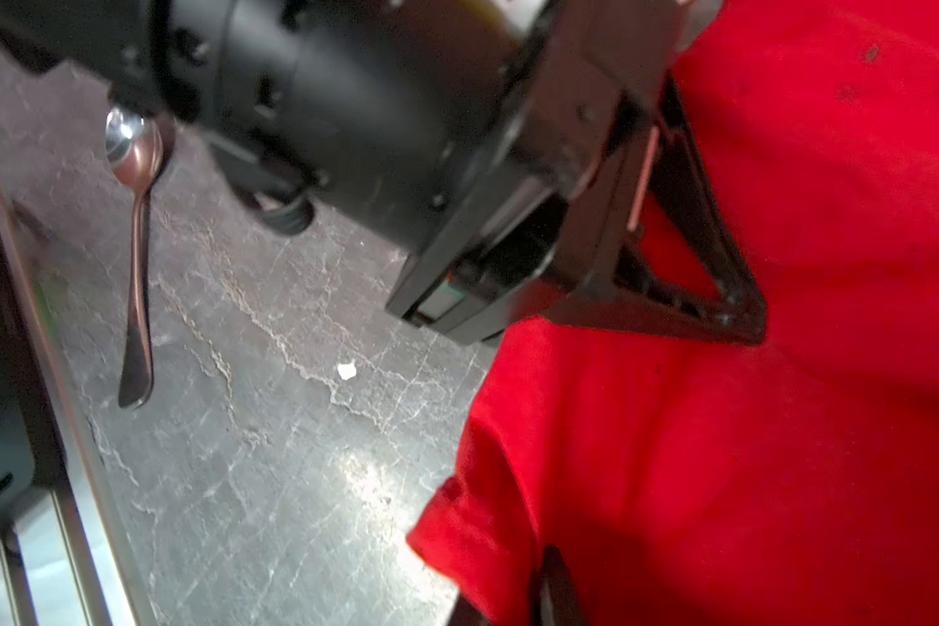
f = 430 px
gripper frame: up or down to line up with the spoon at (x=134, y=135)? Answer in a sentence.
For pointing at the spoon at (x=134, y=135), the required vertical shift in the tool frame is up.
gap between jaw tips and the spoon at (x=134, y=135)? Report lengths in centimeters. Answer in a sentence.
The distance separating the spoon at (x=134, y=135) from the fingertips is 30 cm.
